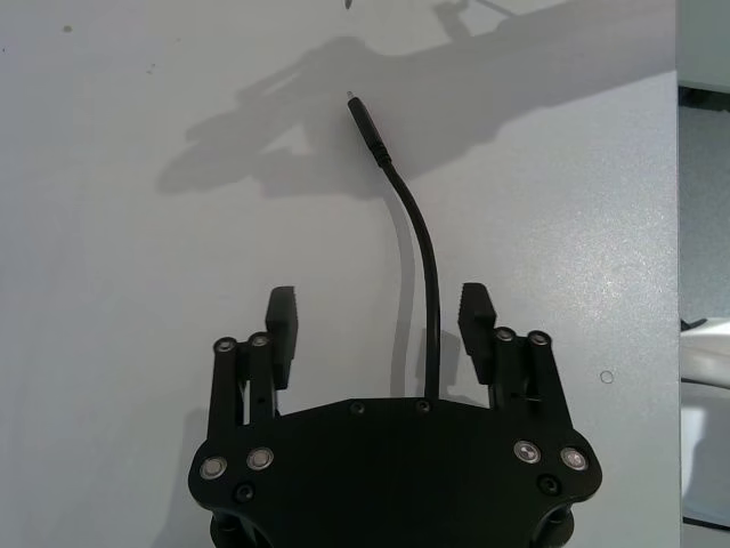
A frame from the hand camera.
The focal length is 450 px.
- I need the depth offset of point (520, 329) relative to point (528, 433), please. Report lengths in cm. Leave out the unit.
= 7.8
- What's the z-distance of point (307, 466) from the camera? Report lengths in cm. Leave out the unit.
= 10.7
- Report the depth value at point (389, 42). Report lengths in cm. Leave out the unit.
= 24.6
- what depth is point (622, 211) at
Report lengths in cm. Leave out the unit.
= 20.6
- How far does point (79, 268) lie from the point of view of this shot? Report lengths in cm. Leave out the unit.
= 22.2
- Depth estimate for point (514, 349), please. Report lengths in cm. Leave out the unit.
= 14.6
